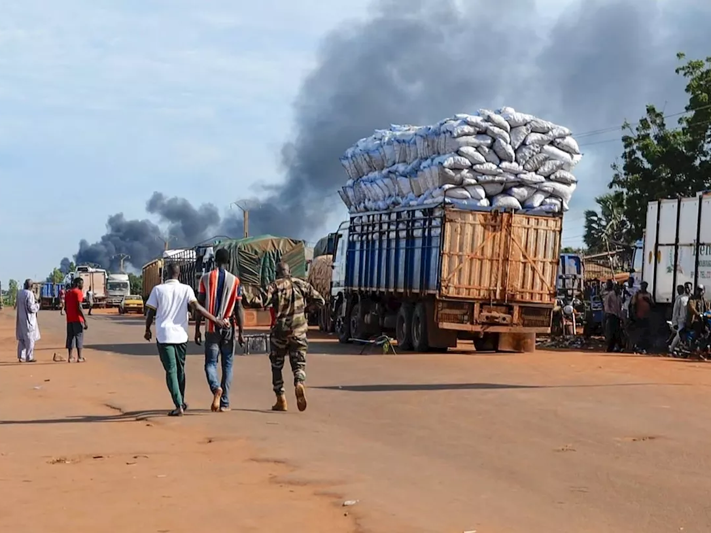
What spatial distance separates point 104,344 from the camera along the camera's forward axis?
1096 inches

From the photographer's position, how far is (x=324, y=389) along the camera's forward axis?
15190 mm

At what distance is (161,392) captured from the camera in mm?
14995

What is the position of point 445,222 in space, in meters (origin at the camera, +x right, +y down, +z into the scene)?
(1.74, -0.85, 21.30)

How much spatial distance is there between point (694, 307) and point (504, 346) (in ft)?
12.6

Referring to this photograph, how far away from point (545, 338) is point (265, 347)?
9.54 m

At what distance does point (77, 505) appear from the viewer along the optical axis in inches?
283

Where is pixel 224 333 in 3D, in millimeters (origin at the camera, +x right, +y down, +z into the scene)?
(-1429, 736, 12000)

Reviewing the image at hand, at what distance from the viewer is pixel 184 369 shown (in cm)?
1187

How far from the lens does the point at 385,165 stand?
26.1 metres

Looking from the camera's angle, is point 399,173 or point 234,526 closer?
point 234,526

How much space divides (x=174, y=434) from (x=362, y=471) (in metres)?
2.80

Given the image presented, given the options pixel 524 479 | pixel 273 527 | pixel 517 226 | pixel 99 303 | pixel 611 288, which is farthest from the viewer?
pixel 99 303

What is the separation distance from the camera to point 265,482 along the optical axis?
8.05 m

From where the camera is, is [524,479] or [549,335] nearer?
[524,479]

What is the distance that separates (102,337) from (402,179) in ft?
40.6

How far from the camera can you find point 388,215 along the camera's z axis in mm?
24376

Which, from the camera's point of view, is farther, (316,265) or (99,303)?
(99,303)

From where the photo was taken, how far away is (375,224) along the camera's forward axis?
995 inches

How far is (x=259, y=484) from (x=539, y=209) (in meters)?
15.6

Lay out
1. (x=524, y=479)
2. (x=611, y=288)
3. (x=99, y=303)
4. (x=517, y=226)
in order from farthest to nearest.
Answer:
(x=99, y=303), (x=611, y=288), (x=517, y=226), (x=524, y=479)

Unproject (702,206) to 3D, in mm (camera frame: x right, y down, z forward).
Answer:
(7596, -1302, 24215)

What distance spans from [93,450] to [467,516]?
414 centimetres
